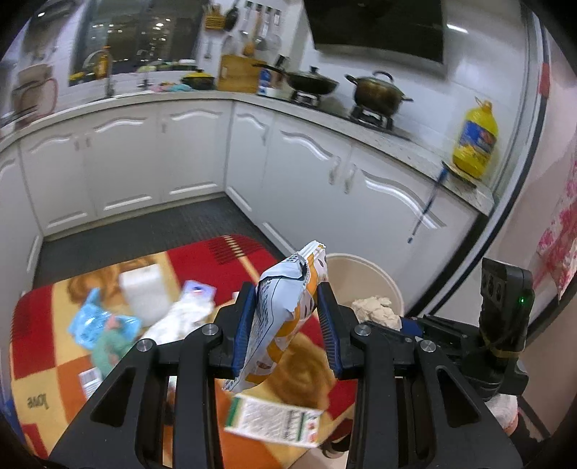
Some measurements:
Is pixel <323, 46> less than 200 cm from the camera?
yes
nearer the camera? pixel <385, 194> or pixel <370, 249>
pixel <385, 194>
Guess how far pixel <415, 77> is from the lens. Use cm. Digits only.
78.9
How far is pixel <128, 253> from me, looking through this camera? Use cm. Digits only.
96.7
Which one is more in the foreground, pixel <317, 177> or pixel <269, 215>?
pixel <317, 177>
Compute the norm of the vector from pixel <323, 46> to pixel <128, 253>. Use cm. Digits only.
172.8
